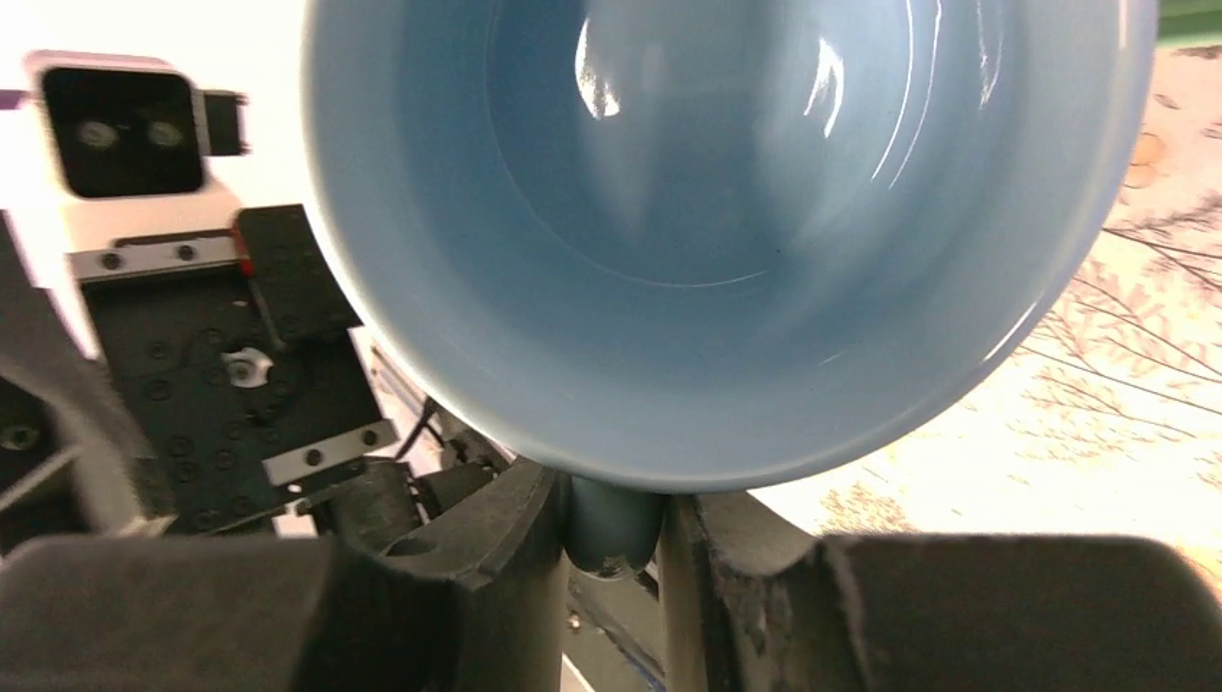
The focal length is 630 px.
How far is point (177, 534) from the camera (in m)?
0.18
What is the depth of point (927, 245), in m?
0.09
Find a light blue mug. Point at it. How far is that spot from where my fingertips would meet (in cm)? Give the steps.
Where the fingertips would meet: at (613, 430), depth ≈ 14.9 cm
Light blue mug: at (706, 222), depth ≈ 11.8 cm
Forward = object depth - fingertip depth = 11.8 - 14.9 = -3.1 cm
Right of the fingertips ≈ 1.8 cm
Down from the fingertips ≈ -4.3 cm
Total distance = sqrt(forward^2 + right^2 + down^2) = sqrt((-3.1)^2 + 1.8^2 + (-4.3)^2) = 5.6 cm
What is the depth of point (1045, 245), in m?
0.07
